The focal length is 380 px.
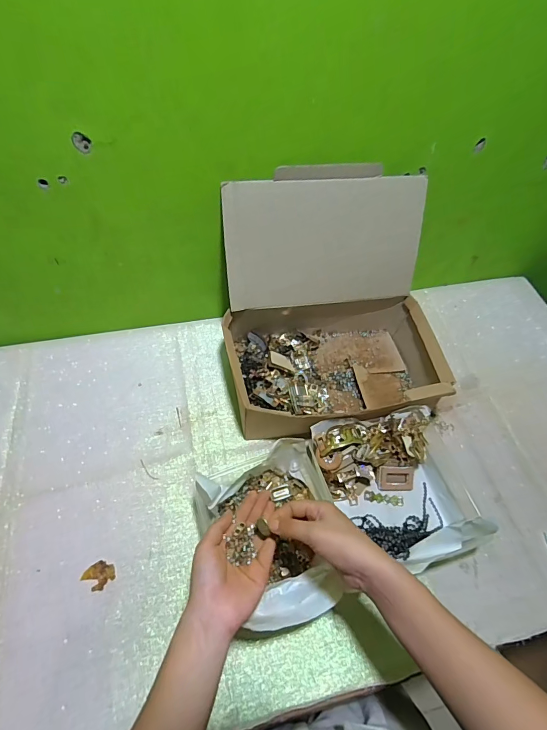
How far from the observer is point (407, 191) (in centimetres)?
56.6

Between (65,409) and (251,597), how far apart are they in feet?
1.396

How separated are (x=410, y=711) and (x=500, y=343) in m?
0.609

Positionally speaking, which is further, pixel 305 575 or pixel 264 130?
pixel 264 130

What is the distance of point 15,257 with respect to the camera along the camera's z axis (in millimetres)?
552

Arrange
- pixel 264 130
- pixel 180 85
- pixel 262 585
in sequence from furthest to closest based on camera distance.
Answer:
1. pixel 264 130
2. pixel 180 85
3. pixel 262 585

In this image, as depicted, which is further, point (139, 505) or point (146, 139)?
point (139, 505)

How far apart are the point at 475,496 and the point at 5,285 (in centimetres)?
79.7

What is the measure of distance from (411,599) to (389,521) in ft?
0.731

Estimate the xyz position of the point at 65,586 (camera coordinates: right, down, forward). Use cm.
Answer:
(-26.6, 28.3, 48.4)

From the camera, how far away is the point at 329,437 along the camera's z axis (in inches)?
21.21

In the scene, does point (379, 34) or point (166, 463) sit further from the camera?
point (166, 463)

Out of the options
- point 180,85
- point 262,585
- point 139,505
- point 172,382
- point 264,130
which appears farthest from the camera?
point 172,382

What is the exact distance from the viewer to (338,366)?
68.7 centimetres

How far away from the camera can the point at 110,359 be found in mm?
677

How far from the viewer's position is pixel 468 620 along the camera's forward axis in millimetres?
491

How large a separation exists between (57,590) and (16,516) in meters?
0.121

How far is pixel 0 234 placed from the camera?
0.520 metres

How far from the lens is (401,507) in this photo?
56.4 centimetres

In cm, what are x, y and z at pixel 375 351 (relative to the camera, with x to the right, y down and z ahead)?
(19.3, -2.6, 71.6)

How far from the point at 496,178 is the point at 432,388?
398mm

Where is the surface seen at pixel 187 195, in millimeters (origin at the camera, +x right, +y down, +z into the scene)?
(-121, -239, 533)

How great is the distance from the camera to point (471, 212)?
68.5cm
